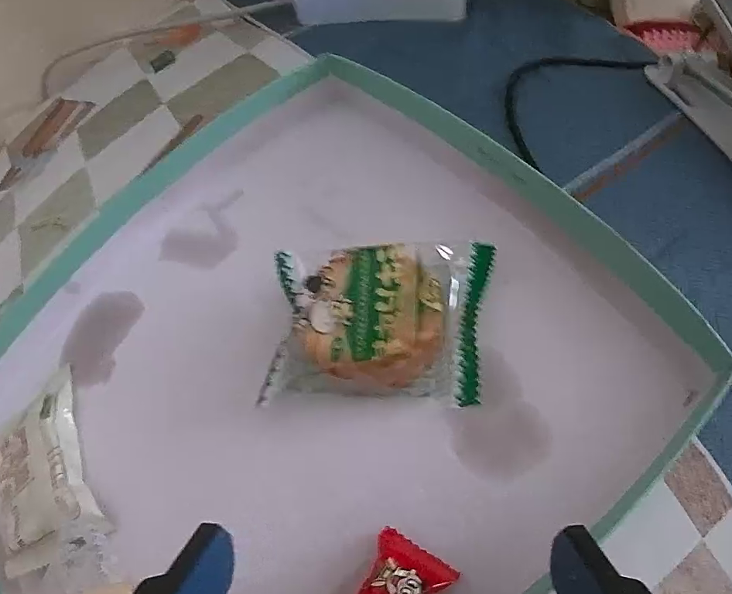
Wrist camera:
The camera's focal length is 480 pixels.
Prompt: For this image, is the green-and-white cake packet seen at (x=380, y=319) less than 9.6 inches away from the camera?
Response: yes

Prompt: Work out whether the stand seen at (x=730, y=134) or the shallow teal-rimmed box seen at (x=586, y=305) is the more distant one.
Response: stand

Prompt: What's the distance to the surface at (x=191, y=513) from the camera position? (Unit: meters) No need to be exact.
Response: 0.16

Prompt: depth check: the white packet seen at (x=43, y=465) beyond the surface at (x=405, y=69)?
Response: no

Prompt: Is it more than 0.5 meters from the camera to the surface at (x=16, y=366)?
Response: no

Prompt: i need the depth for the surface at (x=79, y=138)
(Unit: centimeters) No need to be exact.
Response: 30

